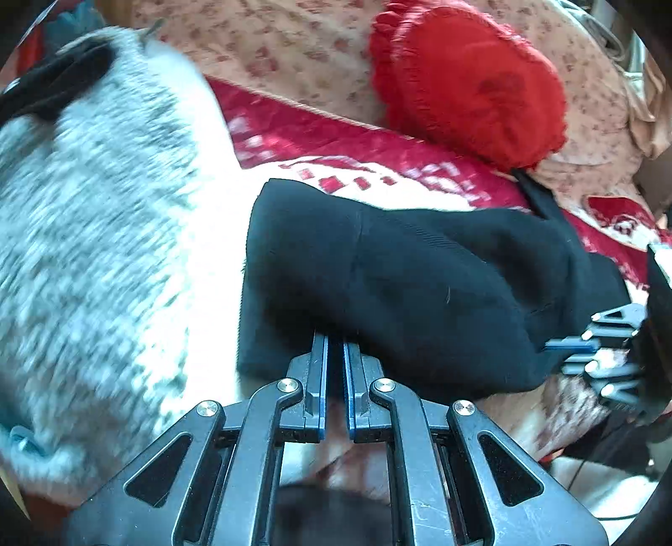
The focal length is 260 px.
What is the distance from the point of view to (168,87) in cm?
15.5

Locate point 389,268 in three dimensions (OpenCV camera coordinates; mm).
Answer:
(24, -3, 107)

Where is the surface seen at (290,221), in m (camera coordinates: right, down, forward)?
(-0.019, -0.024, 0.113)

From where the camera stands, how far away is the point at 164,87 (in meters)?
0.151

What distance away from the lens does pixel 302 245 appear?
0.363 feet

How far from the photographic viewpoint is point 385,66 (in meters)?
0.306

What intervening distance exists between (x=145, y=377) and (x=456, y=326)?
15.1cm

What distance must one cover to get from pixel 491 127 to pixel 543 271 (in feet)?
0.917

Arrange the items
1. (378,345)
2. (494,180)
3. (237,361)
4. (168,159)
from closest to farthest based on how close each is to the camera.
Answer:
(378,345), (237,361), (168,159), (494,180)

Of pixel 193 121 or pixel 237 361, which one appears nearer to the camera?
pixel 237 361

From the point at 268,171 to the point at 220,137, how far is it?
62 mm

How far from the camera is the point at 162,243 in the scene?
13.2cm

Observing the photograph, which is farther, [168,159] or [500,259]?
[500,259]

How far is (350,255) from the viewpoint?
108mm

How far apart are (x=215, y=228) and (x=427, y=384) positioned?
168 millimetres

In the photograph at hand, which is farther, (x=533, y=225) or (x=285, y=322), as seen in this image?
(x=533, y=225)

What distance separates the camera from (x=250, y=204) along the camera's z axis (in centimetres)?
19.7

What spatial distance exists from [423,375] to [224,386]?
0.347ft

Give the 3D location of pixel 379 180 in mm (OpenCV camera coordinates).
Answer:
(47, -96, 247)

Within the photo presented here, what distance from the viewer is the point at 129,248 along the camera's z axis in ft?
0.363

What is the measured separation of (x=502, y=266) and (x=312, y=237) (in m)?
0.159

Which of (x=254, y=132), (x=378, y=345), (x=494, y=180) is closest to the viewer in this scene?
(x=378, y=345)

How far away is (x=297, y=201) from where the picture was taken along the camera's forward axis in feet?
0.384
